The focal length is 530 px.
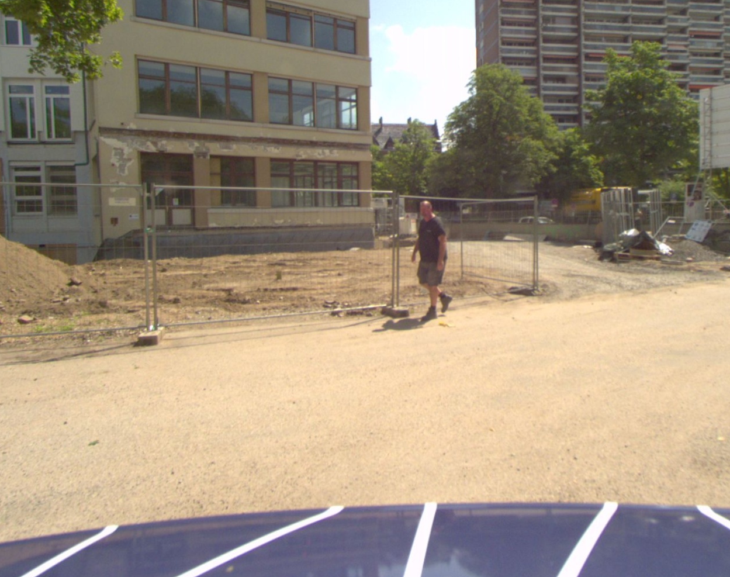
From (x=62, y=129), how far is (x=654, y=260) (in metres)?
35.6

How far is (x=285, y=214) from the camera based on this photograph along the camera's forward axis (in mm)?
27758

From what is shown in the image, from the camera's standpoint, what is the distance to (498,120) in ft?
122

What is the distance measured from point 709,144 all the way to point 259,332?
22.0 meters

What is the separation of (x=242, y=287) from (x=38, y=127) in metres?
21.9

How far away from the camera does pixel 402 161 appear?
1918 inches

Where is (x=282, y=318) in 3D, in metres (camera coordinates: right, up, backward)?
(-1.31, -0.48, -9.32)

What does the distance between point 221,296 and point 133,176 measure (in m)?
14.9

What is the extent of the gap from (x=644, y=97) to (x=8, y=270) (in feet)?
96.8

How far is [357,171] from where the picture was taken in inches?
1165

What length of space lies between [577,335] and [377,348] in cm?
285

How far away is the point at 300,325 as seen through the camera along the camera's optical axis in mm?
8004

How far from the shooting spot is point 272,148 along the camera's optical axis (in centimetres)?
2704

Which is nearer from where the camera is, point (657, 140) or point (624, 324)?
point (624, 324)

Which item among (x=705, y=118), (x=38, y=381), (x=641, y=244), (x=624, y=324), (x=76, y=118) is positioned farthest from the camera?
(x=76, y=118)

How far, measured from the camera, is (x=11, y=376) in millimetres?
6575

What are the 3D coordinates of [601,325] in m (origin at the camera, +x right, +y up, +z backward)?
(3.67, -0.57, -7.85)

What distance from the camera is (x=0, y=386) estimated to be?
6202 mm

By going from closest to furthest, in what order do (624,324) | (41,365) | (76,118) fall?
(41,365) → (624,324) → (76,118)

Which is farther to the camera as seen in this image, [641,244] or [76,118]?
[76,118]

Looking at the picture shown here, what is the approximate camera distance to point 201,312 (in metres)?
9.47

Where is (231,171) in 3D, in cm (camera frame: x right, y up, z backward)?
(-764, 696, -3213)

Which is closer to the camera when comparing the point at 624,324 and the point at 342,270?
the point at 624,324
